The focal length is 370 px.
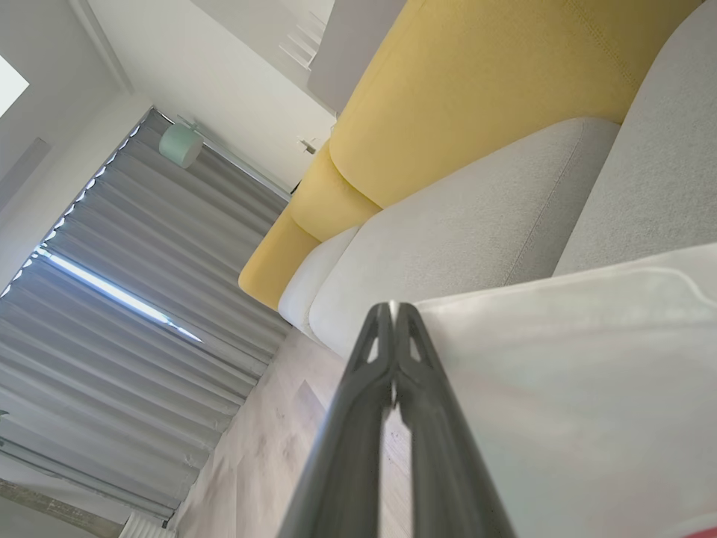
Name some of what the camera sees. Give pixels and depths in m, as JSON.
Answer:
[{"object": "grey curtain", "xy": [124, 314], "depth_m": 3.114}, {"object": "yellow backrest", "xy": [497, 90], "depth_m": 0.700}]

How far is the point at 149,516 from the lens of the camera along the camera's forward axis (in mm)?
2999

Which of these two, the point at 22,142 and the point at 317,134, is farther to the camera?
the point at 22,142

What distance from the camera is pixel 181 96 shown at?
8.743 feet

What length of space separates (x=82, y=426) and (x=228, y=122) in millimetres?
2638

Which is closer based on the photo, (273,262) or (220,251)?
(273,262)

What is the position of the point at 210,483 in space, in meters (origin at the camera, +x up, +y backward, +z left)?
(-1.554, -2.642, 1.069)

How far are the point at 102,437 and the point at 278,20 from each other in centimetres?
329.3

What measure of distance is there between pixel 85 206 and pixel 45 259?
1.661ft

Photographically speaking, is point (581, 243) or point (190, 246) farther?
point (190, 246)

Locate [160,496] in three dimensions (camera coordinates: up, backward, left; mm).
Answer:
(-1923, -3093, 1674)

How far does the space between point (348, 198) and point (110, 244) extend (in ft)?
8.02

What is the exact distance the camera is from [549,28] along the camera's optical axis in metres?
0.55

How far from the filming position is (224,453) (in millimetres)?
2827

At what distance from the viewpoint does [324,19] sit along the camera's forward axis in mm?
1639

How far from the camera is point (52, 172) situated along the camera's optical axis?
2.98 m

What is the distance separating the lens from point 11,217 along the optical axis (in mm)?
2889

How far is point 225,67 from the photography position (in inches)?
75.58
